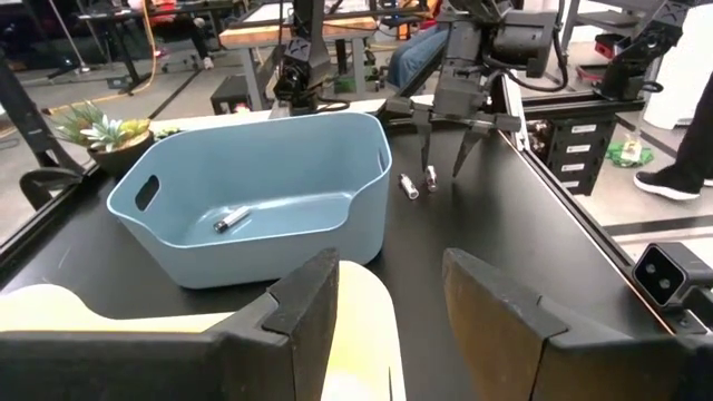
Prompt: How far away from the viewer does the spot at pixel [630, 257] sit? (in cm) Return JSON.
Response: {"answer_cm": 42.6}

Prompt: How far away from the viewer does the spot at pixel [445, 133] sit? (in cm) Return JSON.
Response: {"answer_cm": 75.7}

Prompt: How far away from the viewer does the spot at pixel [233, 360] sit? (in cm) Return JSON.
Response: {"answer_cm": 3.9}

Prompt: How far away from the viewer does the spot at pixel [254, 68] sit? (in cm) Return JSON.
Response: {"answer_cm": 222.0}

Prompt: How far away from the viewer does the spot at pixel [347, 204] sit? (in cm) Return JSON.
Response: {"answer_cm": 54.4}

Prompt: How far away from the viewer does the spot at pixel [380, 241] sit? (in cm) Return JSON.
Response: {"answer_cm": 43.1}

